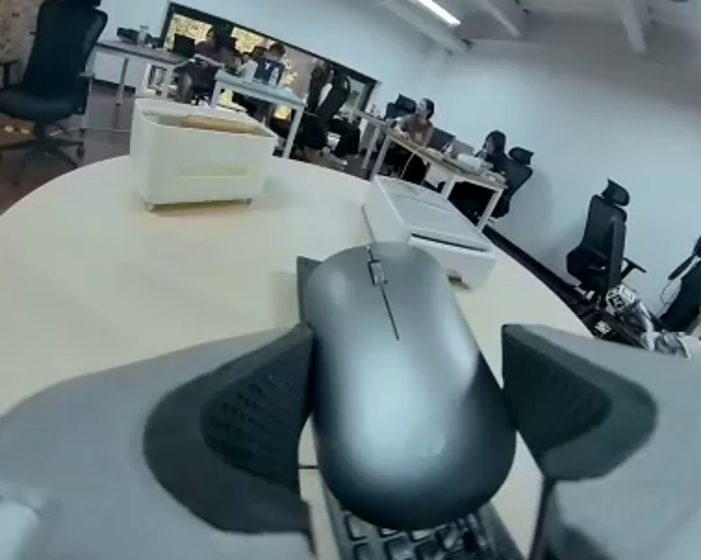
which one closer to camera, the surface at (442, 427) or the surface at (497, 238)? Tell me briefly.
The surface at (442, 427), it seems.

which one closer to camera, the mouse seen at (397, 382) or the surface at (553, 6)? Tell me briefly.
The mouse seen at (397, 382), it seems.

which one closer to camera, the surface at (586, 158) or the surface at (175, 165)? Tell me briefly.
The surface at (175, 165), it seems.

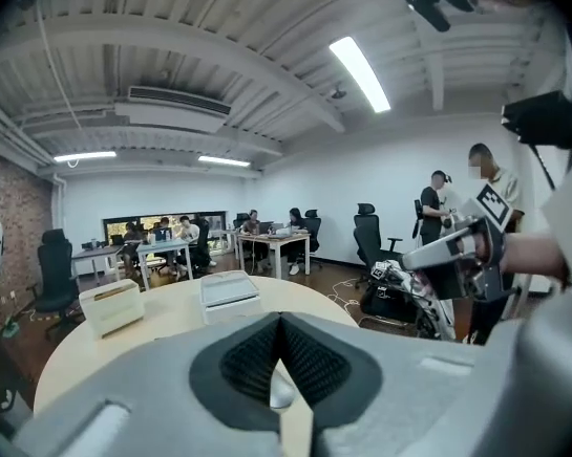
which one closer to camera, the surface at (262, 164) or the surface at (237, 134)? Tell me briefly.
The surface at (237, 134), it seems.

which one closer to camera, the surface at (366, 115) or the surface at (290, 132)? Tell me briefly.
The surface at (366, 115), it seems.

which one closer to camera, the surface at (389, 231) or the surface at (388, 105)? Tell me briefly.
The surface at (388, 105), it seems.

